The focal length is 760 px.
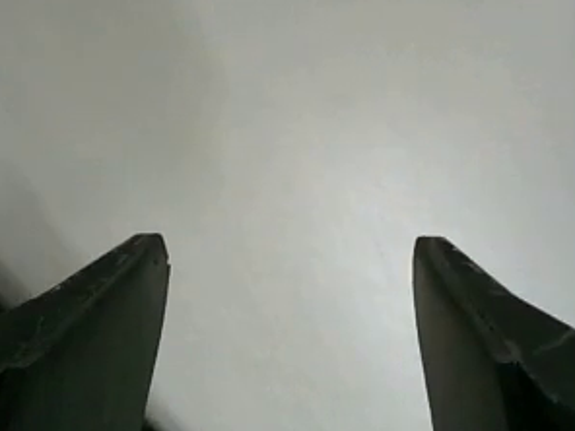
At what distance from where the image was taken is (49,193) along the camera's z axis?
0.250 metres

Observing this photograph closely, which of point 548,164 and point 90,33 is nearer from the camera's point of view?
point 90,33

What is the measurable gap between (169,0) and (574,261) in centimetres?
18.0

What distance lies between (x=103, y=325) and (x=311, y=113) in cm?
16.3

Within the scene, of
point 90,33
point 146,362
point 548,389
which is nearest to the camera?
point 548,389

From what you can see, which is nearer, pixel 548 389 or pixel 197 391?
pixel 548 389

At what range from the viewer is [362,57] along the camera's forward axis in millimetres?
256

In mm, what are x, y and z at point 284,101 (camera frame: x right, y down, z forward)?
(-1, -38, 256)

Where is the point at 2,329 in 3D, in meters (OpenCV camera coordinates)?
(-0.035, 0.014, 0.098)

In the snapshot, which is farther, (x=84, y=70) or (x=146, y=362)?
(x=84, y=70)

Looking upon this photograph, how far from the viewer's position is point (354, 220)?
0.271 m

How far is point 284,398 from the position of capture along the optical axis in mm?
285

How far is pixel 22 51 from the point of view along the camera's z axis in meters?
0.237

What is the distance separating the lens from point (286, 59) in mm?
252

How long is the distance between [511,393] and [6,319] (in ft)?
0.209

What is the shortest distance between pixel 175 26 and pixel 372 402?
0.513 feet

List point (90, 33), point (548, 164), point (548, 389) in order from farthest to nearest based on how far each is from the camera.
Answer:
point (548, 164)
point (90, 33)
point (548, 389)

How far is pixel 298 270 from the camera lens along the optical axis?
0.272 metres

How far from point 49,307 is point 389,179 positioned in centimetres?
18.0

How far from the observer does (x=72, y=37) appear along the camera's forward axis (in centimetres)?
23.9

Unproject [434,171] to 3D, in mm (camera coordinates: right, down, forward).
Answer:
(53, -16, 272)

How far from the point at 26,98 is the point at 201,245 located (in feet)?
0.243

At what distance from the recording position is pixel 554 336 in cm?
9.3
